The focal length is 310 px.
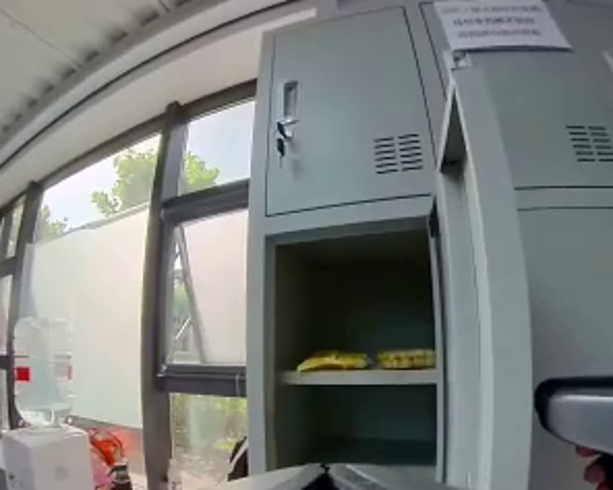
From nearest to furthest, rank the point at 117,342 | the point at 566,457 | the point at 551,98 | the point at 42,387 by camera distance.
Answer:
the point at 566,457 → the point at 551,98 → the point at 42,387 → the point at 117,342

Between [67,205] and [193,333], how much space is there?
62.77 inches

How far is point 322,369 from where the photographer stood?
45.1cm

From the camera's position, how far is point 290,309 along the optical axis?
52.5 centimetres

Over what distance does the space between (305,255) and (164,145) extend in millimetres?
1482

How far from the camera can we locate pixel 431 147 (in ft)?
1.43

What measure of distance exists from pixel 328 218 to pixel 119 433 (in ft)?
5.73

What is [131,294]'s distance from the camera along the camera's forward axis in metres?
1.57

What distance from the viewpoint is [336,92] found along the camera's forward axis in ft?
1.71

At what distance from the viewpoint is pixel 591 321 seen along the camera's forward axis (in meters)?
0.29

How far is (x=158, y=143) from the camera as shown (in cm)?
184.2

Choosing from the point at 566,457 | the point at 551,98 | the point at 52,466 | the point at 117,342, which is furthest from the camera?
the point at 117,342

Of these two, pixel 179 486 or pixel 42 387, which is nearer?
pixel 42 387

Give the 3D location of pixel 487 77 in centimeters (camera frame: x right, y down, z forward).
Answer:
(27.9, -27.8, 44.5)

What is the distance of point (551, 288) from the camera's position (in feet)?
1.07

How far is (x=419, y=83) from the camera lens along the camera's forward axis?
478mm

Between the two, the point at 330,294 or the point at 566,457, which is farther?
the point at 330,294

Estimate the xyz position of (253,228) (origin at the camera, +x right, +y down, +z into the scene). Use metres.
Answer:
(-0.082, -0.027, 0.492)

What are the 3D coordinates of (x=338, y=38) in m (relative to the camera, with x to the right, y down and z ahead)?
(0.057, -0.396, 0.564)

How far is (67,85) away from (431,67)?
2225 millimetres

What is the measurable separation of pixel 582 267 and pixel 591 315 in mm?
61

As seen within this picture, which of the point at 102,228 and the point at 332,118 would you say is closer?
the point at 332,118

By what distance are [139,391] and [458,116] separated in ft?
5.70
